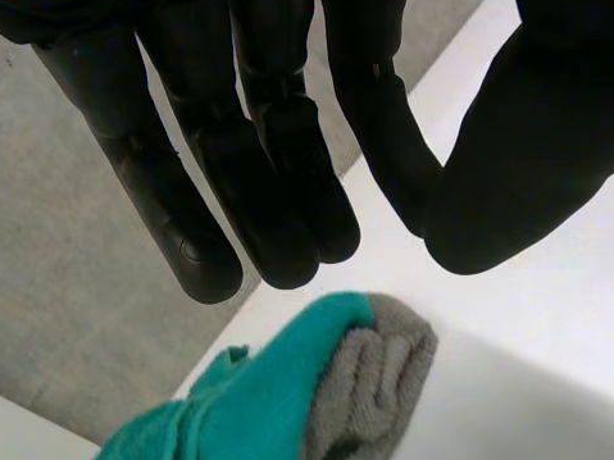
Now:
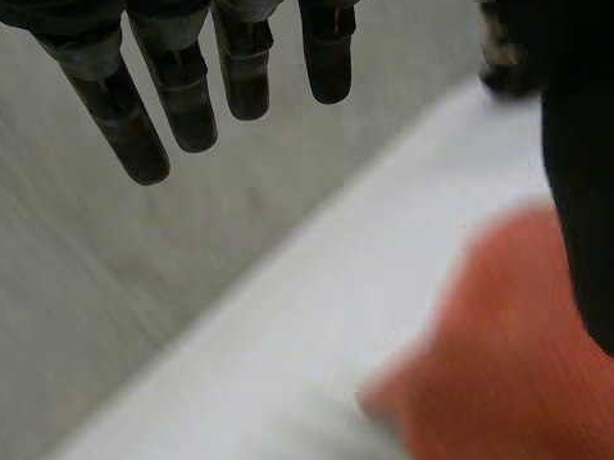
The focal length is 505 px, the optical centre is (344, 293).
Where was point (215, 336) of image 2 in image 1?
[423, 103]
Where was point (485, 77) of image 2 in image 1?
out of view
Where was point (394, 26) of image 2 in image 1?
out of view
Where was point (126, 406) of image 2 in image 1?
[354, 176]
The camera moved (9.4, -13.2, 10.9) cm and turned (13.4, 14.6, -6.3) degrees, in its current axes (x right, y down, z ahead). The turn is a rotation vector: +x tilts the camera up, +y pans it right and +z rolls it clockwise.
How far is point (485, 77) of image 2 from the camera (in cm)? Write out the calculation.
Same point in image 1: out of view, so can't triangulate
Depth by eye ≈ 62.7 cm
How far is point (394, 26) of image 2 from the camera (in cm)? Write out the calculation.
Same point in image 1: out of view, so can't triangulate
Depth by eye ≈ 80.5 cm
